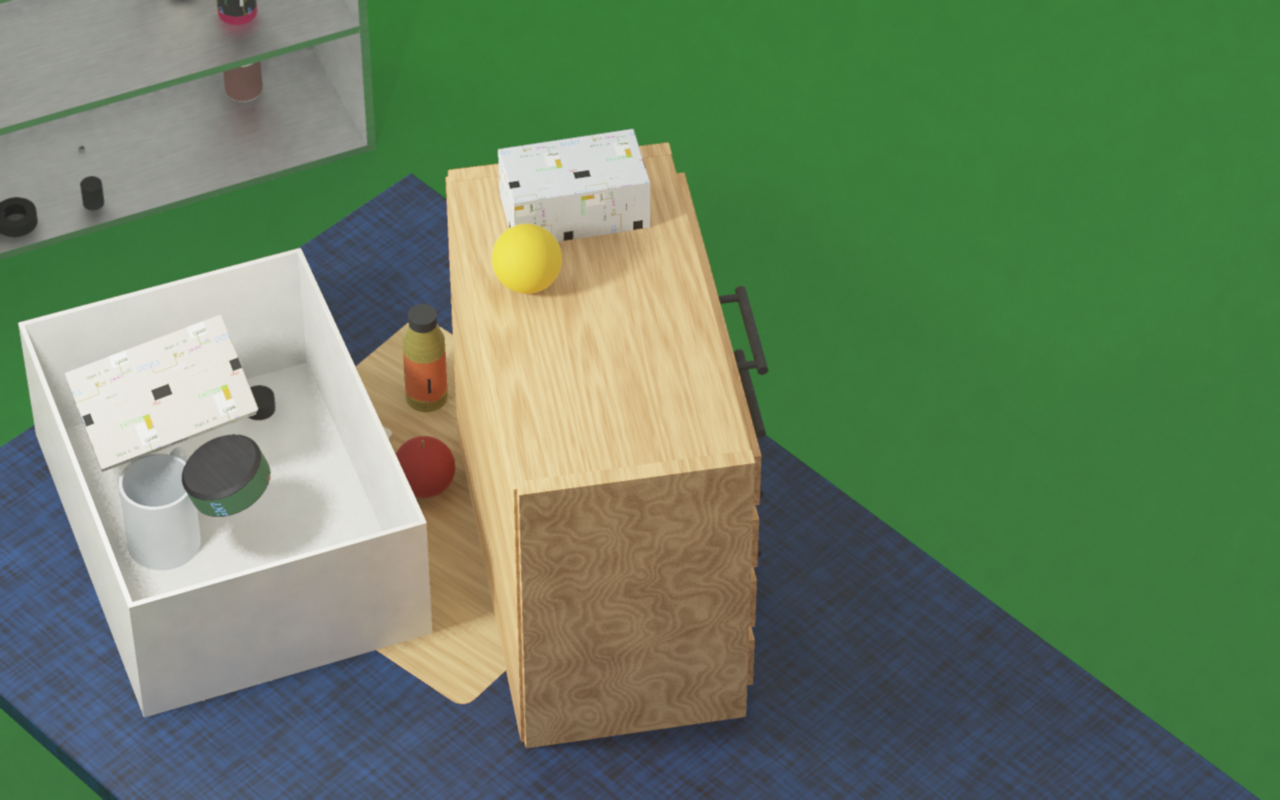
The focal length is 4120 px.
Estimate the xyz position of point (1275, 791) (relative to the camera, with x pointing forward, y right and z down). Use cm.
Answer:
(500.0, 77.1, 47.5)

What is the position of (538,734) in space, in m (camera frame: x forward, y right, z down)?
(4.020, -0.099, 0.326)

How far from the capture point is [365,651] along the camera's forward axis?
411.1 centimetres

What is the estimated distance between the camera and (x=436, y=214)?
4.530 meters

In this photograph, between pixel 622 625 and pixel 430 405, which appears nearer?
pixel 622 625

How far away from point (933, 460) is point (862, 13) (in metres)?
0.864

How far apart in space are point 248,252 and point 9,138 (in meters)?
0.404

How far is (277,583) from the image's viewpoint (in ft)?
13.079

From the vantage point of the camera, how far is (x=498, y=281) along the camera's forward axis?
12.916ft

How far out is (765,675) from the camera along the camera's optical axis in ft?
13.434

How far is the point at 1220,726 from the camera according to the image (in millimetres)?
5067

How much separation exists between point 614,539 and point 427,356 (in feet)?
1.693

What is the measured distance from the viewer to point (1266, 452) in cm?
537.2

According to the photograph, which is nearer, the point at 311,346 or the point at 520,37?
the point at 311,346

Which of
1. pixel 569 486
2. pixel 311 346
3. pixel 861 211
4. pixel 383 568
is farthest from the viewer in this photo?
pixel 861 211

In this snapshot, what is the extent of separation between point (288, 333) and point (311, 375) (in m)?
0.057

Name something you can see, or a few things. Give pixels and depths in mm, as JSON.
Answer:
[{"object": "box", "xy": [577, 185], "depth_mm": 3935}]

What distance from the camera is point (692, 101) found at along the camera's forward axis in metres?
5.816
